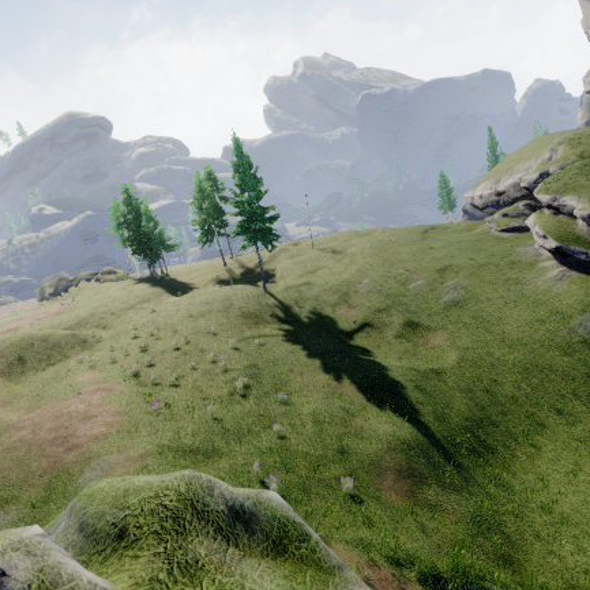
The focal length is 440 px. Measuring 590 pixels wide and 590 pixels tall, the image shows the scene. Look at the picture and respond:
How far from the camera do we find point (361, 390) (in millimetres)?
28011

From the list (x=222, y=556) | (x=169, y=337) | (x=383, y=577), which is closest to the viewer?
(x=222, y=556)

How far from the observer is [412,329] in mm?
34970

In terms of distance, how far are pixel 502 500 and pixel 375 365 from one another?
34.3 ft

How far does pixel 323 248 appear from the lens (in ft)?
184

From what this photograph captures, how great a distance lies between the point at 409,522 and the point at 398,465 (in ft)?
10.2

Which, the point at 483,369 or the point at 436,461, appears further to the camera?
the point at 483,369

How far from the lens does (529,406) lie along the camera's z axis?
27.0m

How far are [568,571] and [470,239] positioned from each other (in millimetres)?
32667

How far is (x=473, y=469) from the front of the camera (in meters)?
22.9

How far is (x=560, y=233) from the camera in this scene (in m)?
35.0

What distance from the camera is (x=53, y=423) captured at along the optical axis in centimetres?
2260

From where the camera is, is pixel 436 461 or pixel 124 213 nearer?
pixel 436 461

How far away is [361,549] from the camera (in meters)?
17.1

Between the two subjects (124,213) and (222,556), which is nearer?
(222,556)

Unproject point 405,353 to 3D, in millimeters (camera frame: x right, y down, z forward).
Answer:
(7509, 3926, 32463)

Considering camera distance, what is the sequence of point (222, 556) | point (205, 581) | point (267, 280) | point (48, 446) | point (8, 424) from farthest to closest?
point (267, 280) → point (8, 424) → point (48, 446) → point (222, 556) → point (205, 581)

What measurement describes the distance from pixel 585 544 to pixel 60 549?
2237 centimetres

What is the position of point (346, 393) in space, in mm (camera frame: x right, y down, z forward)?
(2916, 5764, 27725)

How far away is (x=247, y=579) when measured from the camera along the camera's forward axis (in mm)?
3013

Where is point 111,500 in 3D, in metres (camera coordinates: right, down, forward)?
(-1.62, 1.77, 3.85)

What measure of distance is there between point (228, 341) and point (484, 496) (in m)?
18.6

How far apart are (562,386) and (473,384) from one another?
178 inches
